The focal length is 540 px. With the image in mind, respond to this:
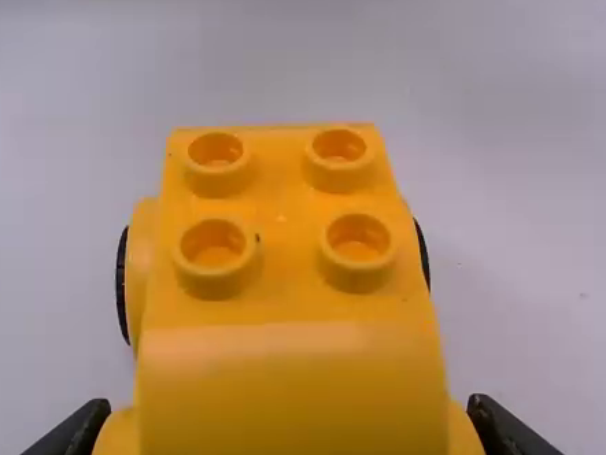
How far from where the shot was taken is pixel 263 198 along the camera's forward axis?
0.073 metres

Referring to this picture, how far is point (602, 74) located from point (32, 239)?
0.207 meters

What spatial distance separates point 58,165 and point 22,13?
0.110m

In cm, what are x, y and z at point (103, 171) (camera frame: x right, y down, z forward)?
(-6.0, -1.7, 16.0)

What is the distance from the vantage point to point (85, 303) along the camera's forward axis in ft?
0.420

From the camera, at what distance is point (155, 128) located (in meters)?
0.175

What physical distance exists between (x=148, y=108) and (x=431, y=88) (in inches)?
3.96

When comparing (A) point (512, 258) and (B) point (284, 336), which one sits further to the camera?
(A) point (512, 258)

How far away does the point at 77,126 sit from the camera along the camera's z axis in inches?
6.87

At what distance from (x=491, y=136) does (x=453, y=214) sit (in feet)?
0.135

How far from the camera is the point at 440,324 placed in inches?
5.02

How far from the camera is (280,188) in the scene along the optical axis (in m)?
0.074

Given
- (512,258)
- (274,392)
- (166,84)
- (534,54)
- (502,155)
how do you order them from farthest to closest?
(534,54), (166,84), (502,155), (512,258), (274,392)

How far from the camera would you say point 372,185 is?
0.075 m

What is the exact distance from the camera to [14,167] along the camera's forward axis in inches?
6.32

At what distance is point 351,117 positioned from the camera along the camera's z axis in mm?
183

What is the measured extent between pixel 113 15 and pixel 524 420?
0.710 feet

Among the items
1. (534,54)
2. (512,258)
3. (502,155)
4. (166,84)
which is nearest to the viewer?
(512,258)

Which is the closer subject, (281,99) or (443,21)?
(281,99)

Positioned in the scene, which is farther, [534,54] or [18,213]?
[534,54]

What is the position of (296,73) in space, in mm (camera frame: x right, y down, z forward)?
(-2, -57, 201)

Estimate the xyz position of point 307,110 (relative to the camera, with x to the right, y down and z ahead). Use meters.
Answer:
(0.002, -0.040, 0.184)

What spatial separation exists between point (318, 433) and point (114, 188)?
11.8 centimetres
